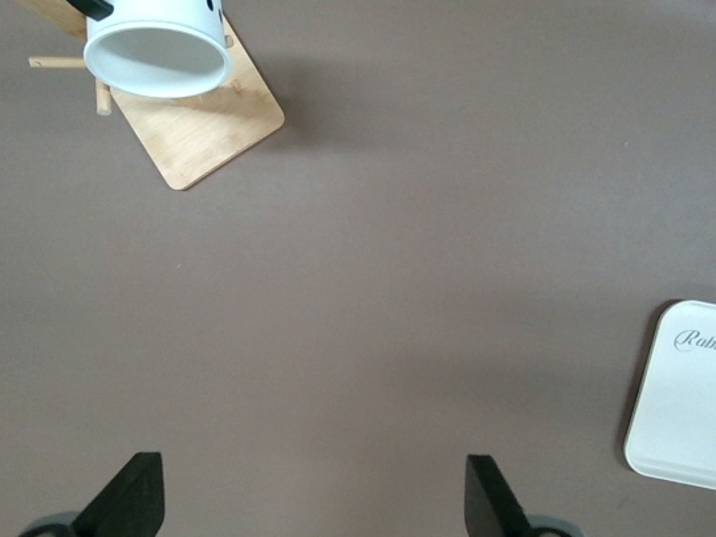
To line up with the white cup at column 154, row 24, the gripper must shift left.
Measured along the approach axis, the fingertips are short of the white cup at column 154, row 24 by 16.0 centimeters.
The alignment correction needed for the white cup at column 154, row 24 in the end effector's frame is 10.5 centimeters left and 20.7 centimeters up.
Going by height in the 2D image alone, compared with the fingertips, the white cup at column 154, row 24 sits higher.
